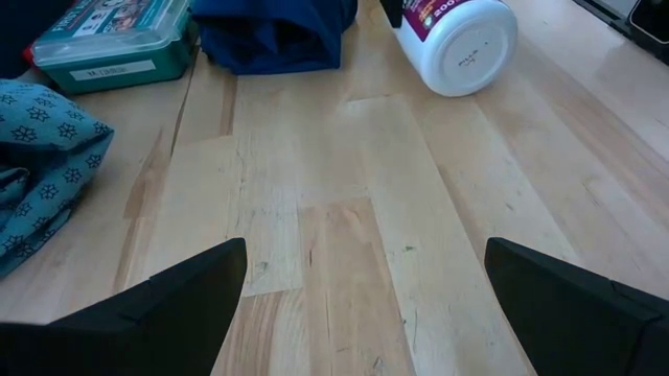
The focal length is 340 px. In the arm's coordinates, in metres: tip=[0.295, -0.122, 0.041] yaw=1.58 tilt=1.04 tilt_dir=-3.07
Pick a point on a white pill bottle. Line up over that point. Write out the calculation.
White pill bottle: at (456, 34)
Spot straight below the gripper: (372, 314)
Error right in the picture ~ 0.060 m
Error up in the picture ~ 0.147 m
Picture right, in the arm's axes = (cos(yaw), sin(yaw)) = (cos(1.58), sin(1.58)) = (-0.009, 1.000)
Picture up, in the arm's axes = (-sin(yaw), cos(yaw)) = (-1.000, -0.009)
Move = error right * picture right + error up * picture up = 0.060 * (-0.009, 1.000) + 0.147 * (-1.000, -0.009) = (-0.148, 0.059) m
New position = tip + move = (0.295, -0.122) + (-0.148, 0.059) = (0.147, -0.063) m
Length of the move = sqrt((-0.148)**2 + 0.059**2) = 0.159 m
Lined up to begin with (within 0.02 m)? 0.159 >= 0.02, so no
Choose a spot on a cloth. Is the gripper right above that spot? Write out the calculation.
Cloth: at (266, 37)
Spot straight below the gripper: (372, 314)
Error right in the picture ~ -0.073 m
Error up in the picture ~ 0.219 m
Picture right, in the arm's axes = (cos(yaw), sin(yaw)) = (cos(1.58), sin(1.58)) = (-0.009, 1.000)
Picture up, in the arm's axes = (-sin(yaw), cos(yaw)) = (-1.000, -0.009)
Move = error right * picture right + error up * picture up = -0.073 * (-0.009, 1.000) + 0.219 * (-1.000, -0.009) = (-0.218, -0.075) m
New position = tip + move = (0.295, -0.122) + (-0.218, -0.075) = (0.077, -0.197) m
Length of the move = sqrt((-0.218)**2 + (-0.075)**2) = 0.231 m
Lined up (within 0.02 m)? 0.231 >= 0.02, so no
